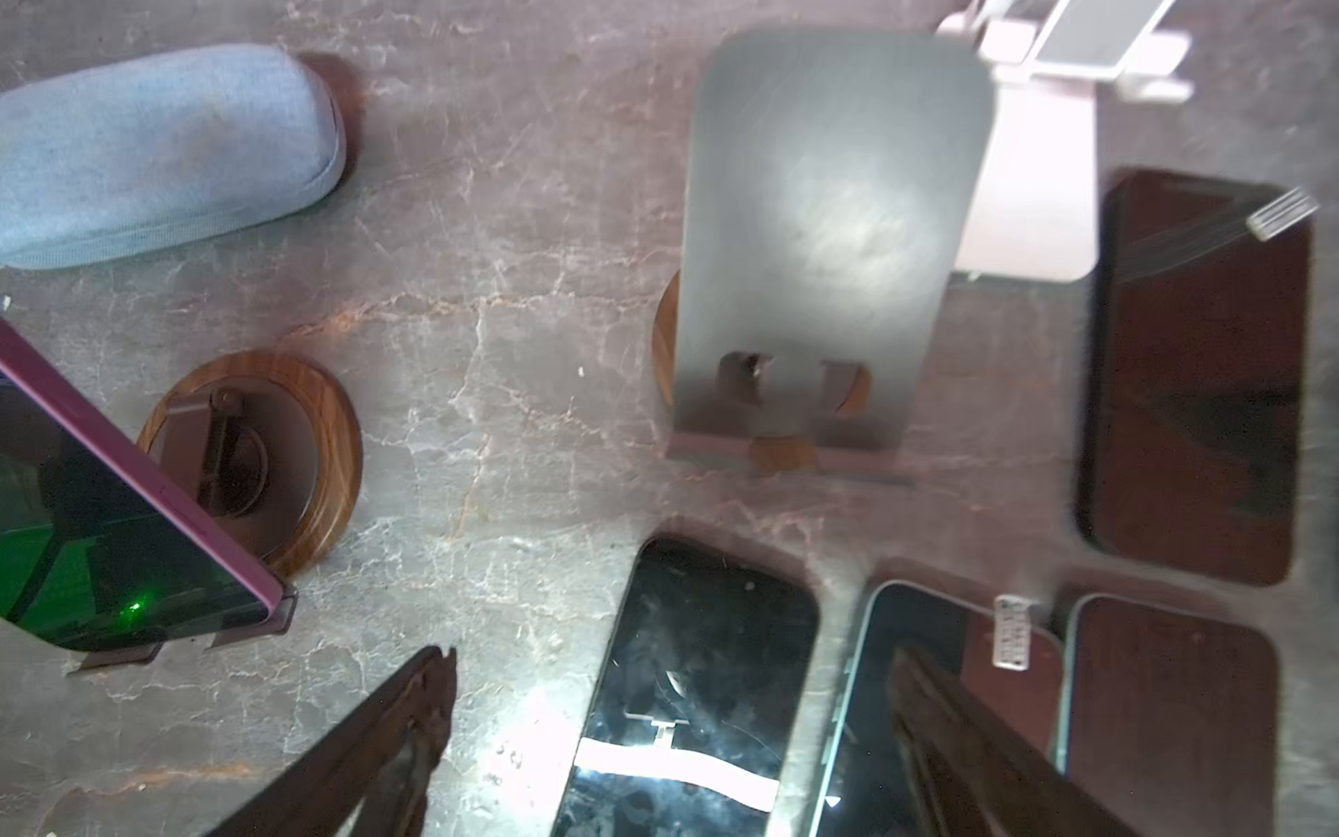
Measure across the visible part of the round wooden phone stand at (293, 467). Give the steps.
True span ≈ 9.0 cm
Opposite edges: (193, 371), (347, 520)
Span in the image = √((347 - 193)² + (520 - 371)²) = 214 px
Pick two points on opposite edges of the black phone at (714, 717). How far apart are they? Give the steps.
True span ≈ 7.1 cm
Opposite edges: (598, 681), (787, 740)
Span in the image = √((787 - 598)² + (740 - 681)²) = 198 px
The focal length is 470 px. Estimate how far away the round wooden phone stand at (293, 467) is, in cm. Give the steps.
Depth = focal length · true span / span in the image = 470 · 9.0 / 214 = 19.8 cm
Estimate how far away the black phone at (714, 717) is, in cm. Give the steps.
Depth = focal length · true span / span in the image = 470 · 7.1 / 198 = 16.9 cm
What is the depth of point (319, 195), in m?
0.203
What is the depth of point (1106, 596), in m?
0.169
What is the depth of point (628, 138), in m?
0.213
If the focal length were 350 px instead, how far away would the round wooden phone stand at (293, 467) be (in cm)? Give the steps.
Depth = focal length · true span / span in the image = 350 · 9.0 / 214 = 14.7 cm
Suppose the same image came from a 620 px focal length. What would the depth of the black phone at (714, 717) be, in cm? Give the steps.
Depth = focal length · true span / span in the image = 620 · 7.1 / 198 = 22.2 cm
